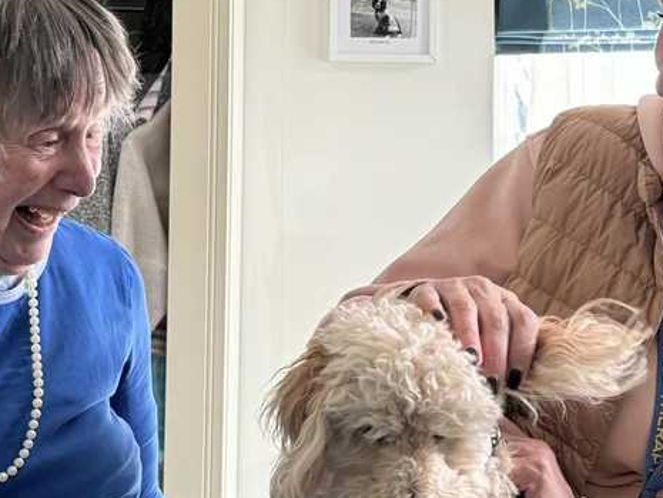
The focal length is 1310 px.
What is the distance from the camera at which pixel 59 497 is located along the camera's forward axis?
1.36 metres

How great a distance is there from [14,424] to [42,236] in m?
0.19

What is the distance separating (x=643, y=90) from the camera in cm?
326

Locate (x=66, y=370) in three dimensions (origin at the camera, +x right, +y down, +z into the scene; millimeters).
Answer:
(-279, 127, 1380)

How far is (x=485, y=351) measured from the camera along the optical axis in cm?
114

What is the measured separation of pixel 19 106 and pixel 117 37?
135mm

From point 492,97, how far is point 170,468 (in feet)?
4.02

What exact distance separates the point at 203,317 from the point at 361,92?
0.83m

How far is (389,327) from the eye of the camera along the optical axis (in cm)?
109

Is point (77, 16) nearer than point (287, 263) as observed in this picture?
Yes

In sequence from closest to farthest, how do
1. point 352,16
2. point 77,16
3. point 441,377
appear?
1. point 441,377
2. point 77,16
3. point 352,16

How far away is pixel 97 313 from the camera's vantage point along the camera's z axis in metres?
1.46

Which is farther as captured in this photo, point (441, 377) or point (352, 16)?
point (352, 16)

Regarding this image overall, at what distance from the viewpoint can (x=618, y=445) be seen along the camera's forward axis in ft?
4.33

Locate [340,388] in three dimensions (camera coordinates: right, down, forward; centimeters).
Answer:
(1, 11, 106)

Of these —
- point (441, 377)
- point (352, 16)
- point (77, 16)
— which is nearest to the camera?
point (441, 377)

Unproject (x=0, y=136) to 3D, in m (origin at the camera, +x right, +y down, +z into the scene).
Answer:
(-0.31, -0.11, 1.24)

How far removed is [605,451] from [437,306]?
28 centimetres

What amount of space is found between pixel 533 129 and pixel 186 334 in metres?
1.12

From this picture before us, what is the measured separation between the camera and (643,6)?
3243mm

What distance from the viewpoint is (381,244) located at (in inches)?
126

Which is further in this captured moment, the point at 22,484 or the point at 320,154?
the point at 320,154

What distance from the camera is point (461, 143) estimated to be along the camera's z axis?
10.5 feet
